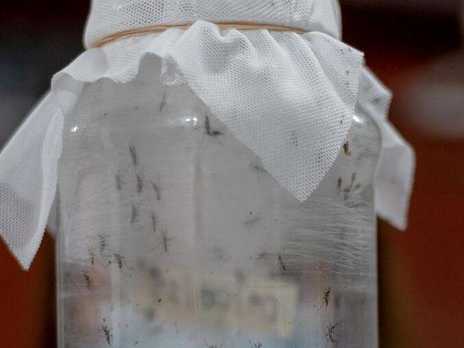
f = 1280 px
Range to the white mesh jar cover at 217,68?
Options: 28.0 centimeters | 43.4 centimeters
43.4 centimeters
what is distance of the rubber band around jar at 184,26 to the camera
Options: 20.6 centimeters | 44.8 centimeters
44.8 centimeters
